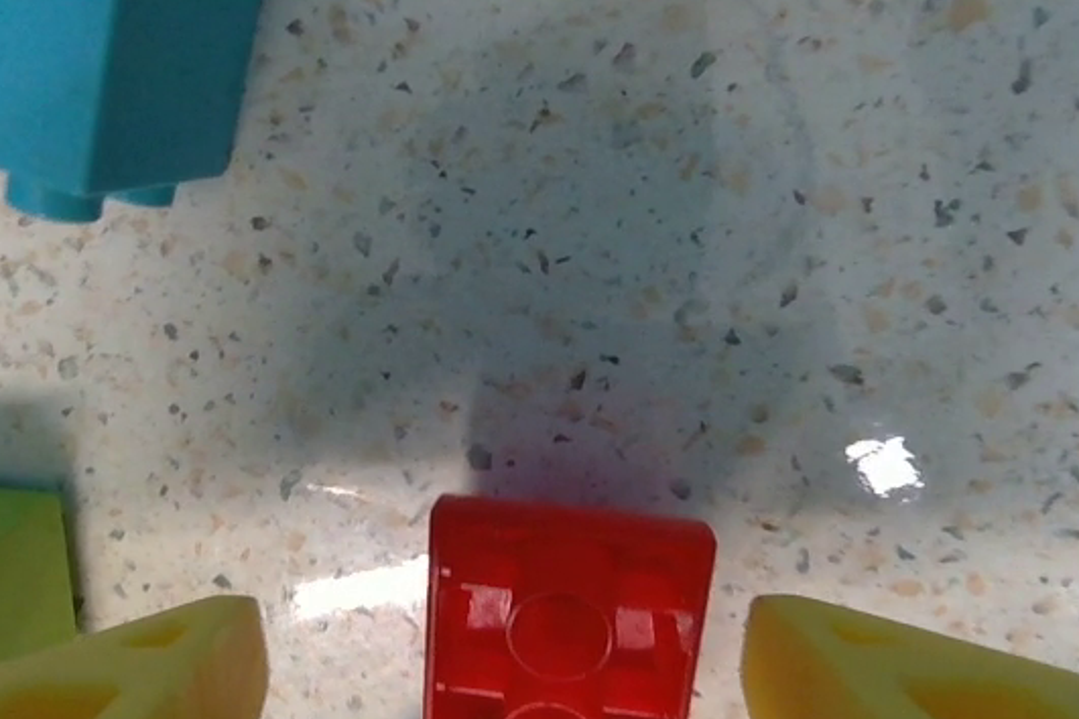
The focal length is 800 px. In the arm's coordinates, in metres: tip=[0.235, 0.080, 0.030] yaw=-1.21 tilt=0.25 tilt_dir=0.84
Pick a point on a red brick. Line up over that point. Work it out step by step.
Red brick: at (569, 657)
Where the gripper would land: (504, 621)
Offset right in the picture: about 0.008 m
Offset up in the picture: about -0.003 m
Picture right, in the arm's axes = (cos(yaw), sin(yaw)) = (cos(-1.21), sin(-1.21)) = (0.353, -0.936)
Picture up, in the arm's axes = (-sin(yaw), cos(yaw)) = (0.936, 0.353)
Move = offset right * picture right + offset up * picture up = 0.008 * (0.353, -0.936) + (-0.003) * (0.936, 0.353) = (0.000, -0.009) m
Target = tip + move = (0.235, 0.080) + (0.000, -0.009) = (0.235, 0.071) m
Distance to move = sqrt(0.000^2 + (-0.009)^2) = 0.009 m
Lined up before moving (within 0.02 m)? 0.009 < 0.02, so yes
